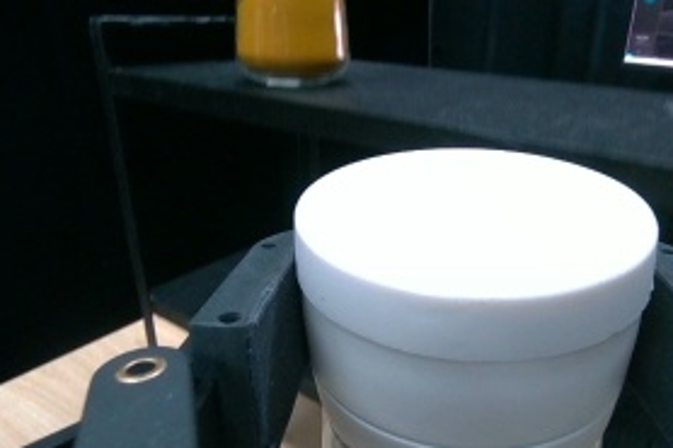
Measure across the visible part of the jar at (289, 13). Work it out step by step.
Physical size: about 5.5 cm
Endpoints: (238, 13), (344, 13)
Apparent size = 344 - 238 = 106 px
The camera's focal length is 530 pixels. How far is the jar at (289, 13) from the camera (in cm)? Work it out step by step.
Distance = focal length * physical size / apparent size = 530 * 5.5 / 106 = 27.5 cm
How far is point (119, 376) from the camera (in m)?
0.065
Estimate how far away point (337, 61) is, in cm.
28.4
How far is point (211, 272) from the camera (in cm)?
38.4
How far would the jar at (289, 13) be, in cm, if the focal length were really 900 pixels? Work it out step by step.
Distance = focal length * physical size / apparent size = 900 * 5.5 / 106 = 46.7 cm
